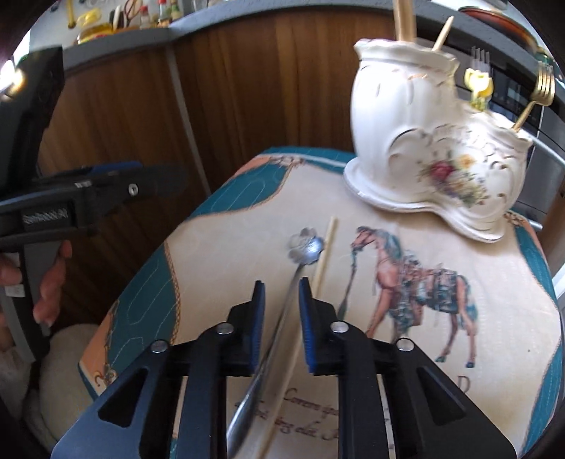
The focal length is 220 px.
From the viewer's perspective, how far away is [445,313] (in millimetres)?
114

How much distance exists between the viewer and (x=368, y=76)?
4.65 inches

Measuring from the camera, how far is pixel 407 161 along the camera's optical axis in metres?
0.14

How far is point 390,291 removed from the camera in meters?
0.14

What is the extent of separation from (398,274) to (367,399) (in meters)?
0.12

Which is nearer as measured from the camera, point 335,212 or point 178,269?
point 178,269

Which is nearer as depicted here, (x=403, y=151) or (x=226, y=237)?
(x=403, y=151)

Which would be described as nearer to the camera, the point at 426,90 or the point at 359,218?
the point at 426,90

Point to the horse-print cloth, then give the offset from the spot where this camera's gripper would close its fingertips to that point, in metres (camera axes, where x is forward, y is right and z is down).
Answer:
(219, 282), offset (0.025, -0.048, 0.001)

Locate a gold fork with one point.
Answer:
(542, 84)

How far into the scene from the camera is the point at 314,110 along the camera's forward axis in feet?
1.23

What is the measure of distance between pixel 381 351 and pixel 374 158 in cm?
14.0

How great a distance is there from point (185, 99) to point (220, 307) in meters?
0.50

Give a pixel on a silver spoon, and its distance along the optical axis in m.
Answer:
(305, 247), 0.172 m

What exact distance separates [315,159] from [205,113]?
13.40 inches

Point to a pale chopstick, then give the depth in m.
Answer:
(327, 247), 0.170 m

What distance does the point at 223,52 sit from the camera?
31.8 cm

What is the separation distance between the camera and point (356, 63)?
11.13 inches

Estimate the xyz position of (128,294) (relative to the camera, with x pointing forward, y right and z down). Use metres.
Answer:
(0.147, -0.133, 0.052)

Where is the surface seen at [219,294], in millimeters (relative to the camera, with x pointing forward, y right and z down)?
(148, -45, 44)

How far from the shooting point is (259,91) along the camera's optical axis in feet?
1.23
